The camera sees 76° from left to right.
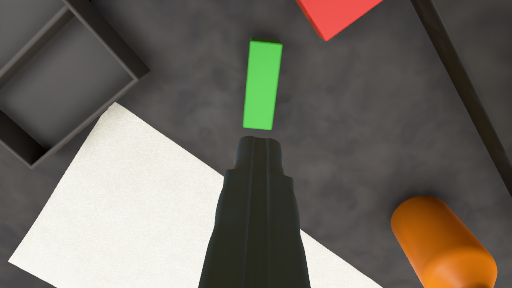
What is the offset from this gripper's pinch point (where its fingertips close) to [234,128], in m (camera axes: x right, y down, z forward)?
(-0.022, -0.019, 0.148)

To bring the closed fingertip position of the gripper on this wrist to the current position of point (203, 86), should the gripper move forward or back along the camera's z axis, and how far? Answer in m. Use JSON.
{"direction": "forward", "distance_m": 0.131}

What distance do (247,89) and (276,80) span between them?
0.99 inches

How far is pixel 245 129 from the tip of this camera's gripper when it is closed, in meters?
0.149

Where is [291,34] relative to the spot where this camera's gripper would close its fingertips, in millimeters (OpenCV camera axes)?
(29, -98, 111)

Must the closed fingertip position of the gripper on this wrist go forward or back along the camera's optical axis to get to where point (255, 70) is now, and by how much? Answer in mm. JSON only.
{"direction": "forward", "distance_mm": 96}

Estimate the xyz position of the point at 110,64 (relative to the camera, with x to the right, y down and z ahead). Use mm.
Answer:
(-127, -69, 285)

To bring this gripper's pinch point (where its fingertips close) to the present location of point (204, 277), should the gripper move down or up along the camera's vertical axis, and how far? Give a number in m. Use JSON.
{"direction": "down", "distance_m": 0.028}

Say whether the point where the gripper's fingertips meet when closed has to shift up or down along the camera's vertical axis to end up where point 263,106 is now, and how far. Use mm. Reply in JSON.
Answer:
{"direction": "up", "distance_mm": 36}

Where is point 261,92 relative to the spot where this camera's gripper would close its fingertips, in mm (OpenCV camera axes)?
(3, -47, 104)

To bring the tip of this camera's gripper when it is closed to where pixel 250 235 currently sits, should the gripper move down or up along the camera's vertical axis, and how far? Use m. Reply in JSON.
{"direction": "down", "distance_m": 0.023}

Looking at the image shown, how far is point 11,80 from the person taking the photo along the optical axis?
0.958ft

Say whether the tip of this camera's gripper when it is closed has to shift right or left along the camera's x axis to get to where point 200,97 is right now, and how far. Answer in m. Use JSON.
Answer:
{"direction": "left", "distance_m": 0.053}

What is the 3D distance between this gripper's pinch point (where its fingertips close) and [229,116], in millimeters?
148

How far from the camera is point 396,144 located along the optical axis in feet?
1.054

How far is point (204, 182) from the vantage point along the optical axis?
0.341 meters

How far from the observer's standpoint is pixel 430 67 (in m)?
0.289

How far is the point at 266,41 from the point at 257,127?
0.072m

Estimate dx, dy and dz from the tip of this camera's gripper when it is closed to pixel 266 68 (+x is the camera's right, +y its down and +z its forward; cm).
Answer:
(0.7, -6.5, 9.5)

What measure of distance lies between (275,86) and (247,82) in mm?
23
